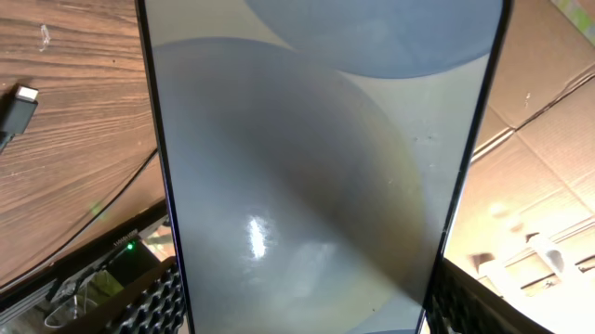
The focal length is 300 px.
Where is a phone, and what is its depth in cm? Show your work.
Pixel: (316, 167)
Edge pixels: (165, 167), (466, 167)
Size in pixels = 466 - 165 = 301 px
Physical size ≈ 7.3 cm
Depth = focal length * physical size / size in pixels = 300 * 7.3 / 301 = 7.3 cm
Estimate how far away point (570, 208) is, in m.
0.774
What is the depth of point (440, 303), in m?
0.073
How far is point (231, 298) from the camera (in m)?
0.089
